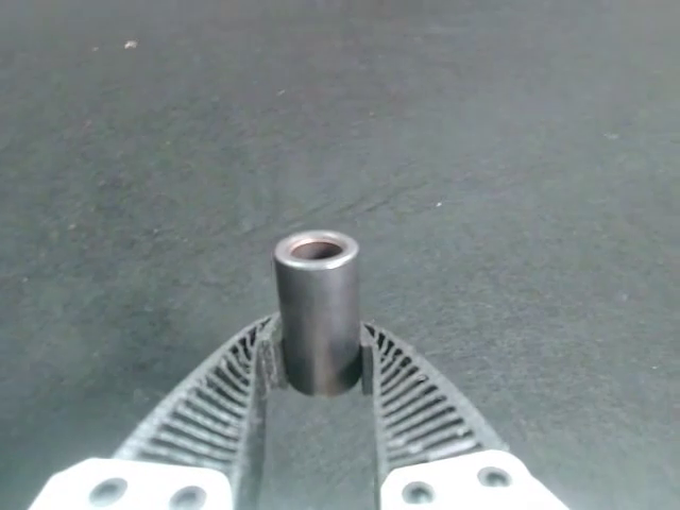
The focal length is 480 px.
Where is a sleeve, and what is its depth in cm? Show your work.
Location: (316, 298)
Opposite edges: (315, 230), (320, 394)
Apparent size = √((320 − 315)² + (394 − 230)²) = 164 px
Real size ≈ 4.1 cm
Distance from the camera = focal length × real size ÷ apparent size = 480 × 4.1 ÷ 164 = 12.0 cm
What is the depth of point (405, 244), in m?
0.221
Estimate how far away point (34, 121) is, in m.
0.225
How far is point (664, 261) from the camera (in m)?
0.242
